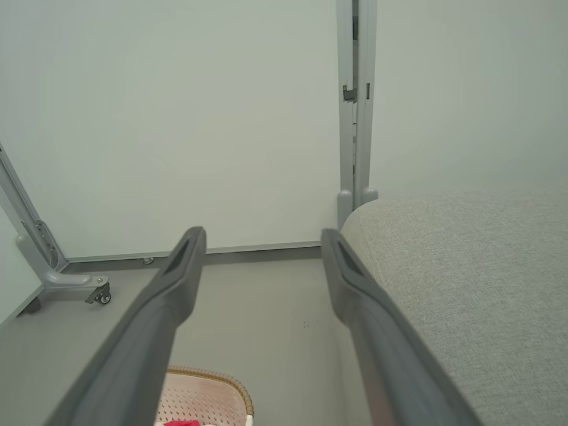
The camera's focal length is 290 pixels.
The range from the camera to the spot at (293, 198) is 32.1 inches.
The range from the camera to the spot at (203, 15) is 24.0 inches.
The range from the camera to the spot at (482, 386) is 9.0 inches.
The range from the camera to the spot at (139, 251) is 35.6 inches.
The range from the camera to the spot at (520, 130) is 28.5 inches.
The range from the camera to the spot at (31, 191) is 31.5 inches.
